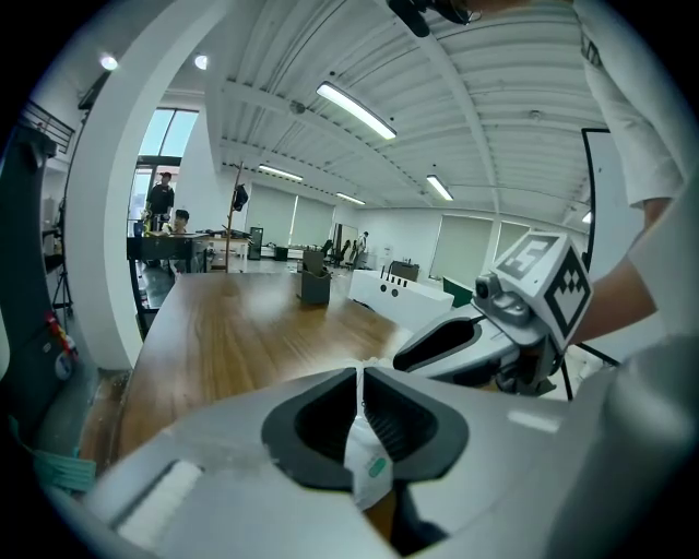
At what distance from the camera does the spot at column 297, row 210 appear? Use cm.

Approx. 460.3 centimeters

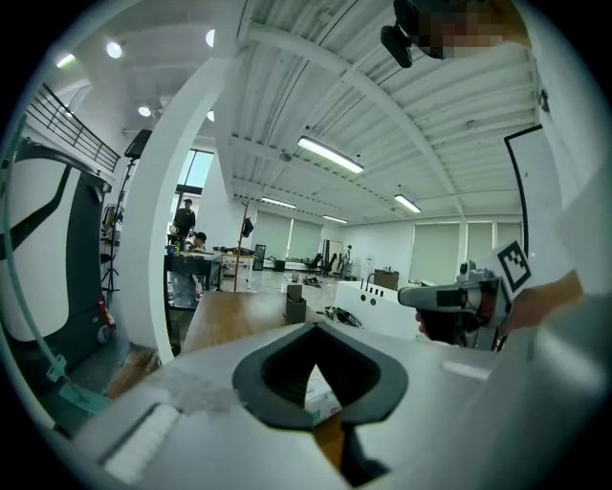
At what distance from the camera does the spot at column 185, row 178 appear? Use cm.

Approx. 448.1 centimeters

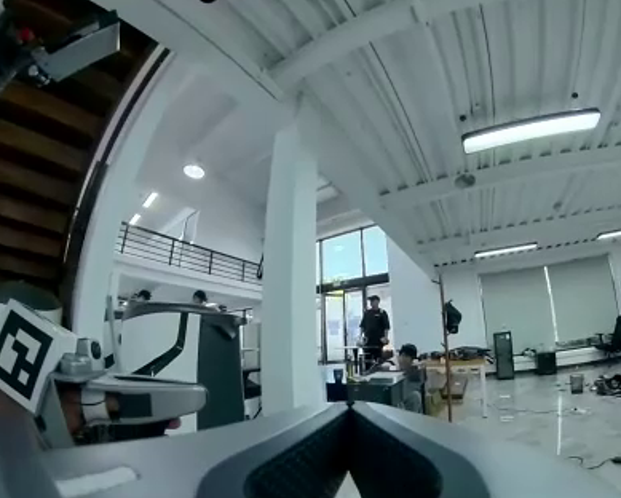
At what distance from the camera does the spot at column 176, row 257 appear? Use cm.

Approx. 681.5 centimeters

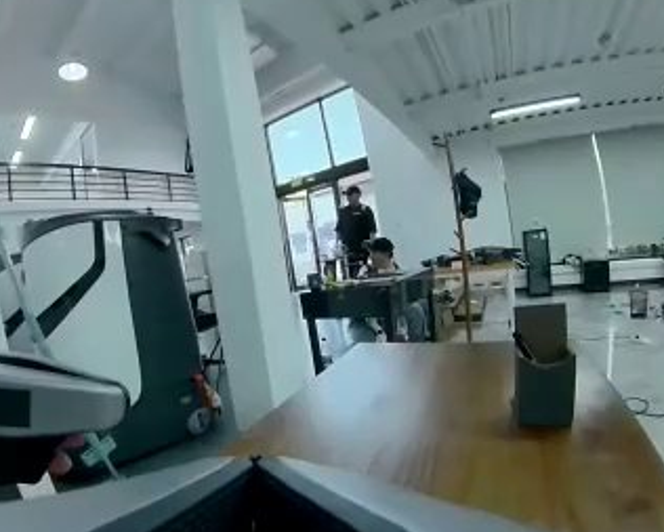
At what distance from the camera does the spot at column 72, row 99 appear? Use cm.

Approx. 498.1 centimeters

